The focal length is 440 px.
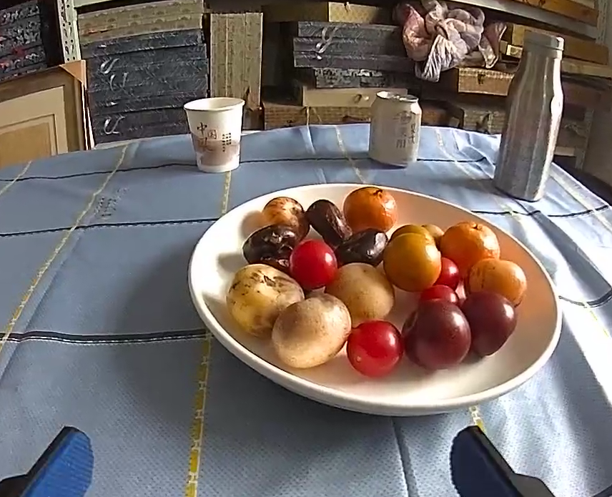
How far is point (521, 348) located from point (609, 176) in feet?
5.529

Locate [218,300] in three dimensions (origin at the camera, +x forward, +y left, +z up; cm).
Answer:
(27.2, 5.5, -3.2)

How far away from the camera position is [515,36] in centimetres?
124.5

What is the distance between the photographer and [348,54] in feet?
4.296

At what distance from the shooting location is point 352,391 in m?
0.227

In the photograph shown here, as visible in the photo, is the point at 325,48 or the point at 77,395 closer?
the point at 77,395

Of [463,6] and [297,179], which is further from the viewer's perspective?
[463,6]

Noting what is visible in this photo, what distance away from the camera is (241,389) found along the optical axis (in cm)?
24.0

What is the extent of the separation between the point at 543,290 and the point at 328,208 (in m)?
0.175

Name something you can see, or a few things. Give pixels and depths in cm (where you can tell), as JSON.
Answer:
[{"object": "can", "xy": [395, 128], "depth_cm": 53.1}, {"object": "steel bottle", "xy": [529, 115], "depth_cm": 46.2}, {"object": "blue tablecloth", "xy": [63, 282], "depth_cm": 32.3}, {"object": "white plate", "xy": [427, 392]}, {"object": "paper cup", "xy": [213, 133], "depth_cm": 50.0}]

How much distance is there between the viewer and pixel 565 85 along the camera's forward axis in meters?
1.304

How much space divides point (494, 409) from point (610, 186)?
1.711m

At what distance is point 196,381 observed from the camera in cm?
24.3

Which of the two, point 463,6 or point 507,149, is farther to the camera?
point 463,6

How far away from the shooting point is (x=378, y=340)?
0.752 ft

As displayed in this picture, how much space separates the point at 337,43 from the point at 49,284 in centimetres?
122.4

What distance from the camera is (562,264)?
0.372 meters

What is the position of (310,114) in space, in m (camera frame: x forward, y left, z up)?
(1.370, -0.019, 0.433)
